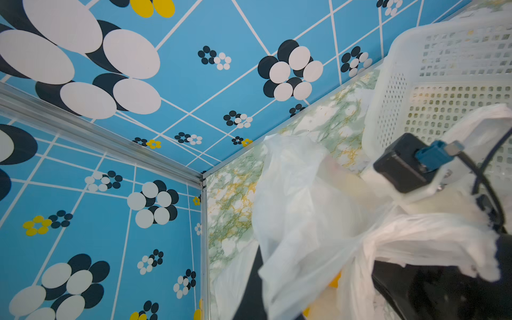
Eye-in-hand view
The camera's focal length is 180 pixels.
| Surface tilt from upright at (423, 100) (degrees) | 87 deg |
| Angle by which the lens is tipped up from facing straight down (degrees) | 42 deg |
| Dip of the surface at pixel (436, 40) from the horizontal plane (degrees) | 77 deg |
